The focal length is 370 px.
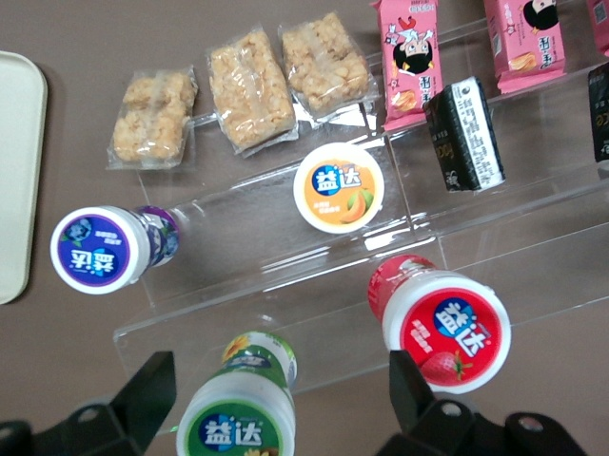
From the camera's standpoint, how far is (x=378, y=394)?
16.02 inches

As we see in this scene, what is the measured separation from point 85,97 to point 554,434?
46.2cm

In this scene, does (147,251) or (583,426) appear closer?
(147,251)

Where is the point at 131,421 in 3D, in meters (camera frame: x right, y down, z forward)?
(-0.052, 0.056, 0.106)

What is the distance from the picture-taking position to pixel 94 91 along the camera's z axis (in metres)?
0.39

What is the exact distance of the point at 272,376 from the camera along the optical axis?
184mm

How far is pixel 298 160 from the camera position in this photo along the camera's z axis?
38.1 centimetres

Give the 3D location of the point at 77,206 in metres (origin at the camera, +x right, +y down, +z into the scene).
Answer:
(-0.251, -0.024, 0.396)

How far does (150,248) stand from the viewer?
244 mm

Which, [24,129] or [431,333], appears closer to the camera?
[431,333]

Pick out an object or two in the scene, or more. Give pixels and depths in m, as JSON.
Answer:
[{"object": "orange-lidded gum", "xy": [337, 187], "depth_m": 0.219}, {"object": "green gum", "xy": [237, 414], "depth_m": 0.160}, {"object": "tray", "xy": [19, 171], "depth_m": 0.391}, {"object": "red-lidded gum", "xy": [445, 325], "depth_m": 0.162}]

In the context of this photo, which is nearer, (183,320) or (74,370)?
(183,320)

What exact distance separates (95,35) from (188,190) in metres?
0.19

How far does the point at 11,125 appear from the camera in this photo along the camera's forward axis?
38.8 cm

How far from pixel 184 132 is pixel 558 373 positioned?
1.549ft

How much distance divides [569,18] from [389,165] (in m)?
0.23

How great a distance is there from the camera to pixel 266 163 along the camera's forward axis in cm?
38.7

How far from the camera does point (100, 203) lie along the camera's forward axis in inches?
15.54
